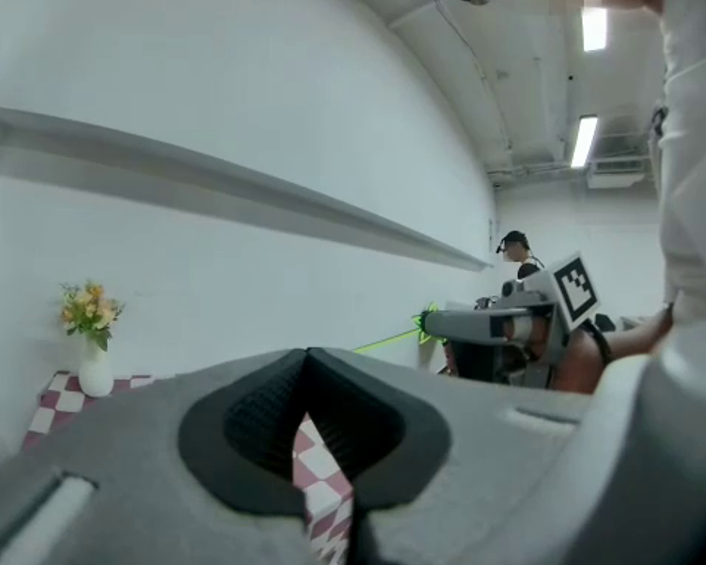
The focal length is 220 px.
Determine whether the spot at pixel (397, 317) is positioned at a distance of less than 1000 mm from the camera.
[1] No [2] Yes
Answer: 1
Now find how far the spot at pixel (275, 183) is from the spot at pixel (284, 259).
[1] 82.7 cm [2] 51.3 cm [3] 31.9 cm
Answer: 3
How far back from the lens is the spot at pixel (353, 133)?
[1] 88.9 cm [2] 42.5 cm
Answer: 1
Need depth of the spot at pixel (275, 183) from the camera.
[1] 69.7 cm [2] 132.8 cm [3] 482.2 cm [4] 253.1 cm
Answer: 1
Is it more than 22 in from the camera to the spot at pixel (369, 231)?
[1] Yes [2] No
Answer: 1
